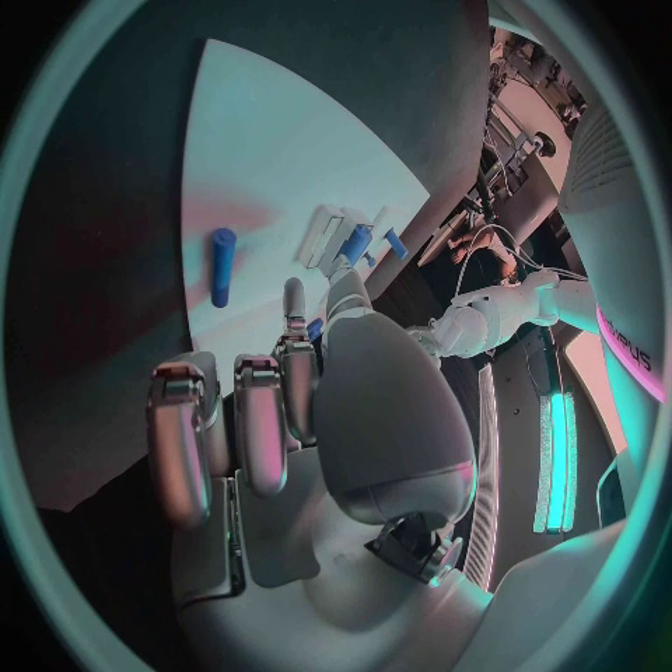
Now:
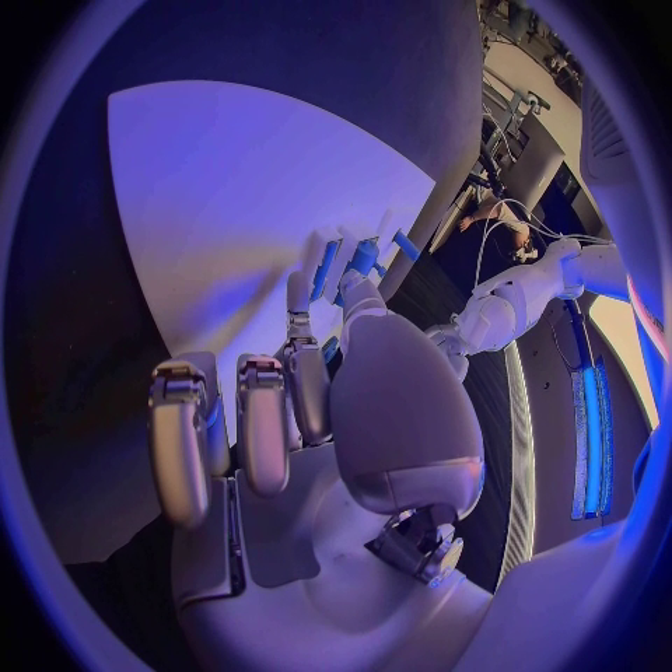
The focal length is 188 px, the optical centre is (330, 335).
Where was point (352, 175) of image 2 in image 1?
[359, 168]
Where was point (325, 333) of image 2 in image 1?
[312, 311]
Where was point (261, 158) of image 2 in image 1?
[296, 134]
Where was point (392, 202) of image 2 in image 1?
[388, 201]
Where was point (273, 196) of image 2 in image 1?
[298, 166]
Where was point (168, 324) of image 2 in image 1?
[192, 244]
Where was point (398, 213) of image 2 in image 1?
[393, 212]
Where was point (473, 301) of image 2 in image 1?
[451, 309]
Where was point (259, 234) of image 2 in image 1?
[281, 192]
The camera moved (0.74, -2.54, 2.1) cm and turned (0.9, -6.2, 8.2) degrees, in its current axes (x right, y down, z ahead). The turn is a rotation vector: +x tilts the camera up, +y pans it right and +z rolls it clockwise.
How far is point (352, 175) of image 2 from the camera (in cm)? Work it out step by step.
In image 1: (359, 168)
Lens distortion: too large to triangulate
Depth by eye ≈ 11.3 cm
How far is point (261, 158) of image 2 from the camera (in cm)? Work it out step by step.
In image 1: (296, 134)
Lens distortion: too large to triangulate
Depth by eye ≈ 6.5 cm
